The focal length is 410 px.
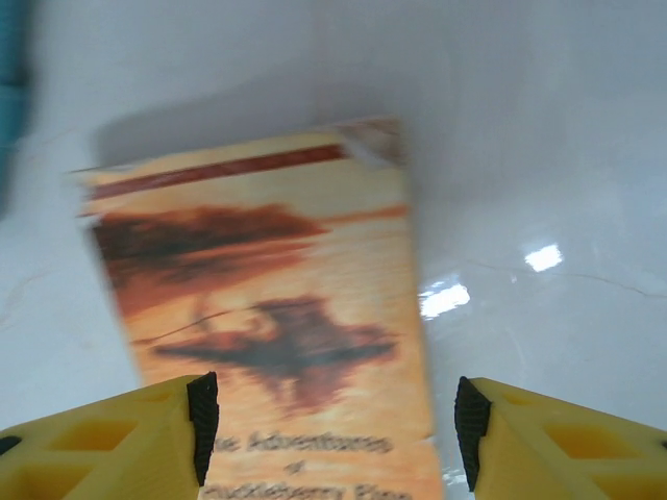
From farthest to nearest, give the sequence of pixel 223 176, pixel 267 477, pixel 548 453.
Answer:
pixel 267 477
pixel 223 176
pixel 548 453

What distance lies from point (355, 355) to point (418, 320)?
2.4 cm

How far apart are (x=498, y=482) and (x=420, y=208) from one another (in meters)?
0.086

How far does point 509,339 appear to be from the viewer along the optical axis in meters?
0.150

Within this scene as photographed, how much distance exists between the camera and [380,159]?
0.102m

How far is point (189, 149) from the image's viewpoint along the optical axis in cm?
13.9

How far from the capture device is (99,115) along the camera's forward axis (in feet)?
0.452

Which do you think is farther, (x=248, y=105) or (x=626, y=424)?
(x=248, y=105)

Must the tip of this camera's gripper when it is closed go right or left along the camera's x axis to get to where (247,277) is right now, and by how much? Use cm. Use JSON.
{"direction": "left", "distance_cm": 2.7}

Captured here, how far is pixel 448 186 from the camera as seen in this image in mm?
134

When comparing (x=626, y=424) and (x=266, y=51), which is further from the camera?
(x=266, y=51)

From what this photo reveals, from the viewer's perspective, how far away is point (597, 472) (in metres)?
0.058

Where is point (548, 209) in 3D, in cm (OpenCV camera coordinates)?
(7.1, -1.3, 13.4)

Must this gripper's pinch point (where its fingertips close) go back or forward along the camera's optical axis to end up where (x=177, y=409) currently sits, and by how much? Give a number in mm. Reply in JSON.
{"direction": "back", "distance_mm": 21}

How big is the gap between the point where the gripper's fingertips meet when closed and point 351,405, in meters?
0.045

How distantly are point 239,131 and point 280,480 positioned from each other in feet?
0.421

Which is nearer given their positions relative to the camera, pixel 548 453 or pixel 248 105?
pixel 548 453

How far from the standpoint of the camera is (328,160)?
0.344 feet

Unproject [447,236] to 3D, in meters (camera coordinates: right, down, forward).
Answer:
(0.040, -0.004, 0.140)

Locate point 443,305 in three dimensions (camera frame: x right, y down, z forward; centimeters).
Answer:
(4.0, 2.0, 14.8)

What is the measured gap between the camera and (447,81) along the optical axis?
0.407 feet

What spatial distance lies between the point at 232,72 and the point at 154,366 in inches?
4.10

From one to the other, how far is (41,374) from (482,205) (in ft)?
0.636

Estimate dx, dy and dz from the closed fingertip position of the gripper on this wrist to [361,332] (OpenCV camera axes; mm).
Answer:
(8, -9, 30)

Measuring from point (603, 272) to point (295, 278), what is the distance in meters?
0.105

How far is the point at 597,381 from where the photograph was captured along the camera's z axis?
15.2 cm

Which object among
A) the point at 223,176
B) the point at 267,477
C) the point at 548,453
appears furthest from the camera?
the point at 267,477
